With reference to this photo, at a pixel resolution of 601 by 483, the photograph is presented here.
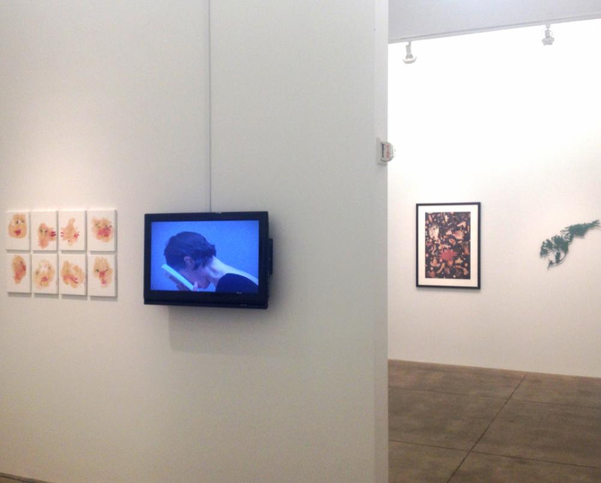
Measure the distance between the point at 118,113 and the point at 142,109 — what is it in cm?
18

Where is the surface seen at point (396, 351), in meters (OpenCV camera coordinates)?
(1.31, 1.49, 9.57)

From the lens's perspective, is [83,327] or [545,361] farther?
[545,361]

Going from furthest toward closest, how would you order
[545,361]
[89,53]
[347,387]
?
[545,361]
[89,53]
[347,387]

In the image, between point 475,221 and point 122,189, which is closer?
point 122,189

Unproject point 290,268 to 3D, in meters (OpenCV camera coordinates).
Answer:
(-0.06, 0.16, 4.20)

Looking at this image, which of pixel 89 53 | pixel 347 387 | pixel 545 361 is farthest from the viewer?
pixel 545 361

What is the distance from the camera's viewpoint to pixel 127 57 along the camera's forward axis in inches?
185

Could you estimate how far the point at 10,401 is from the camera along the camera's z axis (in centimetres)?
508

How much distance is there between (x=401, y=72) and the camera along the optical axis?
959 cm

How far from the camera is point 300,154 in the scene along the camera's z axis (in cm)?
419

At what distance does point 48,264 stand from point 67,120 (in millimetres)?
1008

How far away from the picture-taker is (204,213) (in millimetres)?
4246

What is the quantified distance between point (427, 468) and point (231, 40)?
11.2ft

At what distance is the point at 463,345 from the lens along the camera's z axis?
9.09m

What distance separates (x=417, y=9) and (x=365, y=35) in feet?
9.13

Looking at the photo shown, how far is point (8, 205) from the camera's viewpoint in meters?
5.09

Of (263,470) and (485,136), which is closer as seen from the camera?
(263,470)

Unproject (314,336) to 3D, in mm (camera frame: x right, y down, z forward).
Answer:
(83, 559, 4145)

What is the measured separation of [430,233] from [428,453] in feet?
13.4

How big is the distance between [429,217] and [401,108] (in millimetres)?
1557

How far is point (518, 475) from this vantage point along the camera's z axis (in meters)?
5.14

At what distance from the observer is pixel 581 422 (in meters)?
6.52
